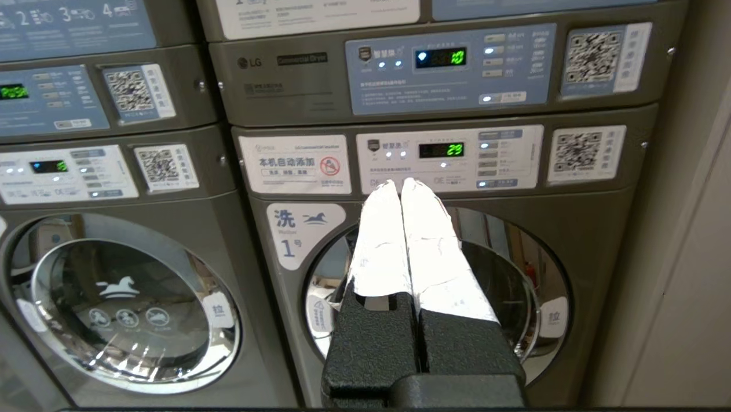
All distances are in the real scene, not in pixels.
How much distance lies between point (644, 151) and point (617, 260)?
249mm

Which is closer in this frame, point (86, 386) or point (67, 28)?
point (67, 28)

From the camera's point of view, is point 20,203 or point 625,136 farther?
point 20,203

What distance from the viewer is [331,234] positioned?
0.691 m

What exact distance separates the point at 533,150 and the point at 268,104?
0.412 meters

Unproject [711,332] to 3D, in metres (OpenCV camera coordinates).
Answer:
(0.658, 0.240, 0.707)

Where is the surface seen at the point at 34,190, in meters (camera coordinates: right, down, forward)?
(-0.629, -0.030, 0.718)

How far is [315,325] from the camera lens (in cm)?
80.9

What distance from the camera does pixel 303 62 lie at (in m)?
0.546

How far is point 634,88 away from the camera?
0.520 m

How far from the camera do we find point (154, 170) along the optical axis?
68.9 centimetres

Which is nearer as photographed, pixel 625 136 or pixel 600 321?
pixel 625 136

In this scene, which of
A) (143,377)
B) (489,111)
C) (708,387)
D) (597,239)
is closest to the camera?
(489,111)

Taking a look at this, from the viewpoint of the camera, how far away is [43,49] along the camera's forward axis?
59.1 centimetres

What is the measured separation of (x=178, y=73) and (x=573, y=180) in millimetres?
653

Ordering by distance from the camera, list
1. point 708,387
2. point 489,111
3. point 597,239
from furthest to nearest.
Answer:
point 708,387 → point 597,239 → point 489,111

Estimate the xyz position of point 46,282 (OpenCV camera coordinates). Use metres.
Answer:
(-0.725, 0.174, 0.857)

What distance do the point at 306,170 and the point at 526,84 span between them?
358 mm

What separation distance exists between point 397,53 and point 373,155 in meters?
0.157

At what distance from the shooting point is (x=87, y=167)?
688mm

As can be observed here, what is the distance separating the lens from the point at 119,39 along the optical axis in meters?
0.582

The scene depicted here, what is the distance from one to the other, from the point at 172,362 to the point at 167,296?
218 mm

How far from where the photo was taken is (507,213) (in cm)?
63.2
